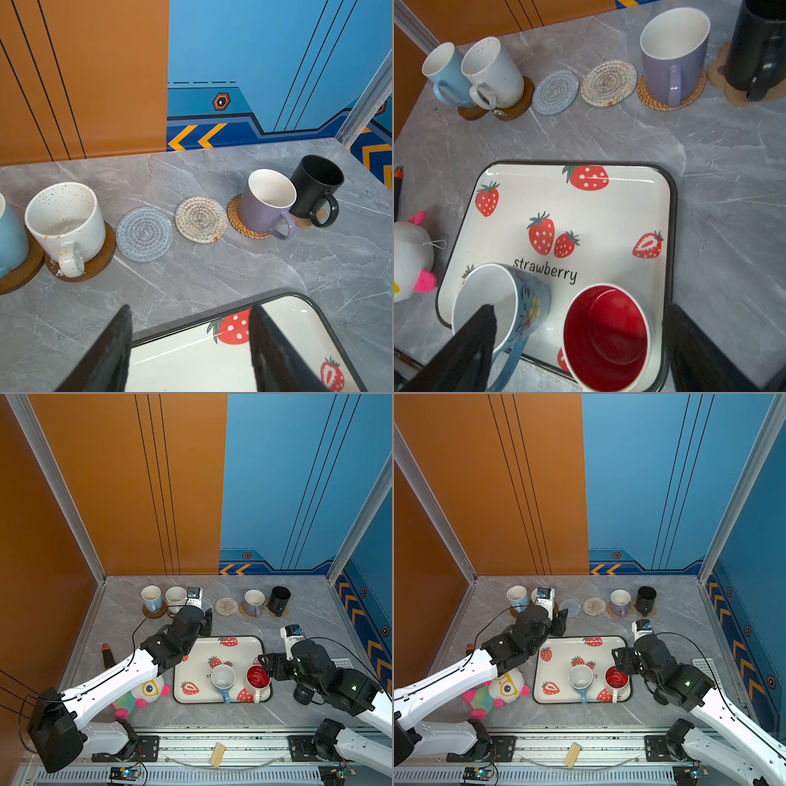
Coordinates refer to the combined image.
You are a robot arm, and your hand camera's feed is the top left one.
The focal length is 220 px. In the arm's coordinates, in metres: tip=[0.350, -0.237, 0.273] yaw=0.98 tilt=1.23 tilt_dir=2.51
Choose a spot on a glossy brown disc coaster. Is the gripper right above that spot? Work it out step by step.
Glossy brown disc coaster: pixel (4, 281)
Spot straight below the gripper: (163, 383)
Error right in the image ~ -0.240 m
Error up in the image ~ 0.107 m
Image right, in the arm's axes = (cos(yaw), sin(yaw)) = (cos(0.98), sin(0.98)) = (0.557, 0.830)
Image up, in the arm's axes = (-sin(yaw), cos(yaw)) = (-0.830, 0.557)
Move = error right * image right + error up * image up = -0.240 * (0.557, 0.830) + 0.107 * (-0.830, 0.557) = (-0.222, -0.140) m
Goal = tip + move = (0.350, -0.237) + (-0.222, -0.140) = (0.128, -0.377) m
Length of the move = sqrt((-0.222)**2 + (-0.140)**2) = 0.262 m
Lined up (within 0.02 m)? 0.262 >= 0.02, so no
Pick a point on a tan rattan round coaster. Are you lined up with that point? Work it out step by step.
Tan rattan round coaster: pixel (237, 221)
Spot straight below the gripper: (163, 383)
Error right in the image ~ 0.130 m
Error up in the image ~ 0.240 m
Image right, in the arm's axes = (cos(yaw), sin(yaw)) = (cos(0.98), sin(0.98)) = (0.557, 0.830)
Image up, in the arm's axes = (-sin(yaw), cos(yaw)) = (-0.830, 0.557)
Move = error right * image right + error up * image up = 0.130 * (0.557, 0.830) + 0.240 * (-0.830, 0.557) = (-0.127, 0.242) m
Goal = tip + move = (0.350, -0.237) + (-0.127, 0.242) = (0.223, 0.005) m
Length of the move = sqrt((-0.127)**2 + 0.242**2) = 0.273 m
Lined up (within 0.02 m)? 0.273 >= 0.02, so no
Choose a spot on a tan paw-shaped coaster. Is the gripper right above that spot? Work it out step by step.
Tan paw-shaped coaster: pixel (304, 222)
Spot straight below the gripper: (163, 383)
Error right in the image ~ 0.275 m
Error up in the image ~ 0.246 m
Image right, in the arm's axes = (cos(yaw), sin(yaw)) = (cos(0.98), sin(0.98)) = (0.557, 0.830)
Image up, in the arm's axes = (-sin(yaw), cos(yaw)) = (-0.830, 0.557)
Move = error right * image right + error up * image up = 0.275 * (0.557, 0.830) + 0.246 * (-0.830, 0.557) = (-0.051, 0.365) m
Goal = tip + move = (0.350, -0.237) + (-0.051, 0.365) = (0.299, 0.128) m
Length of the move = sqrt((-0.051)**2 + 0.365**2) = 0.369 m
Lined up (within 0.02 m)? 0.369 >= 0.02, so no
